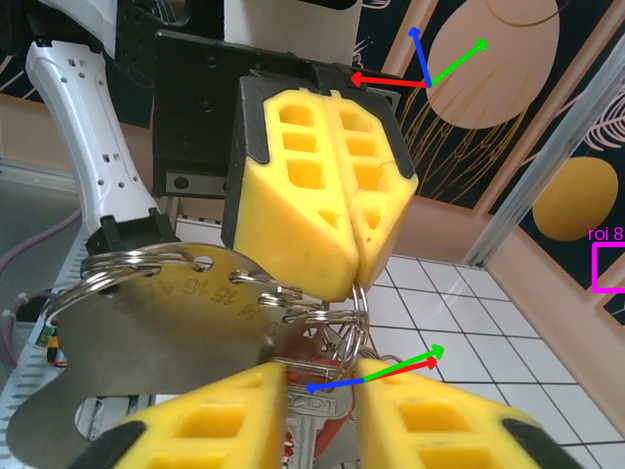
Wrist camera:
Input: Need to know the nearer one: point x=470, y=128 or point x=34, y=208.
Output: point x=34, y=208
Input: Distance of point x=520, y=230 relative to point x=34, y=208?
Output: 94.8 cm
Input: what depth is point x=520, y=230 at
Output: 88.5 cm
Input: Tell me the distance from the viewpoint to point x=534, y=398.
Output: 60.8 cm
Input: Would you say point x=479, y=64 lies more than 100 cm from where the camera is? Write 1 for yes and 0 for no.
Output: 0
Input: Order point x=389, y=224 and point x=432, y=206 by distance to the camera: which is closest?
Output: point x=389, y=224
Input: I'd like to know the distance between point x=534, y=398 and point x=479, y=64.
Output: 57.4 cm
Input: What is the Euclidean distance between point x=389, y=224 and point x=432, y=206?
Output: 80.1 cm
